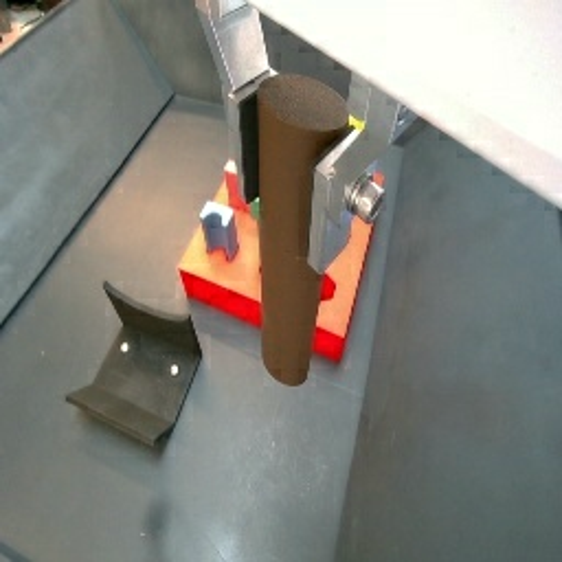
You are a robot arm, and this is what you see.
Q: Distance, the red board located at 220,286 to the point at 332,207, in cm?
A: Looks like 34.6 centimeters.
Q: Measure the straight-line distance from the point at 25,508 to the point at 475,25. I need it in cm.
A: Around 49.2 centimeters.
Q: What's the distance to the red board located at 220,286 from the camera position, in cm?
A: About 44.4 centimeters.
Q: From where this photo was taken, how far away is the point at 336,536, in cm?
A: 35.0 centimeters from the camera.
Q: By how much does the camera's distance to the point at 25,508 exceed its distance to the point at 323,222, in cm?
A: The point at 25,508 sits 25.6 centimeters further back.
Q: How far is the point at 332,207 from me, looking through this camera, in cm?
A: About 11.0 centimeters.
